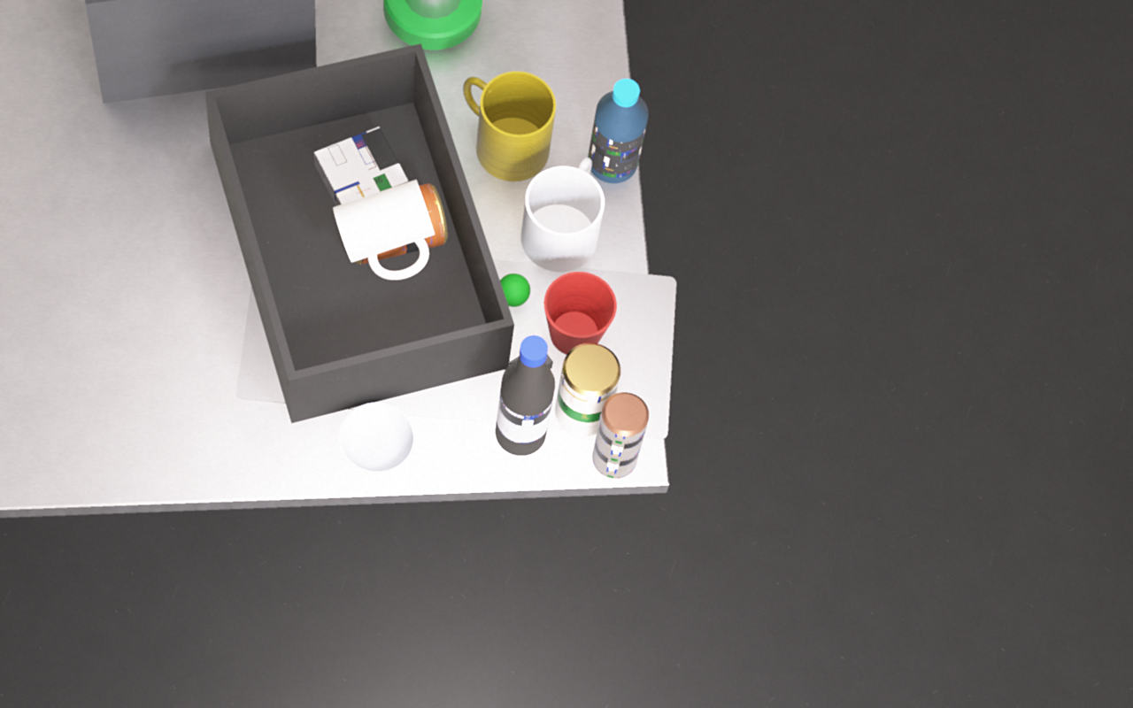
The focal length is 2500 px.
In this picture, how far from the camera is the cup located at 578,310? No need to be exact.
~2.9 m
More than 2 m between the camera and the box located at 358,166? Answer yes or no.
Yes
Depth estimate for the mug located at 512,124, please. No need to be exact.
~3.0 m
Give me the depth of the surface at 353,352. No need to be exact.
~2.9 m
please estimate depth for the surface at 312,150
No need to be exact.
~3.0 m
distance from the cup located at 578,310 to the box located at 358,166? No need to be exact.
~0.3 m
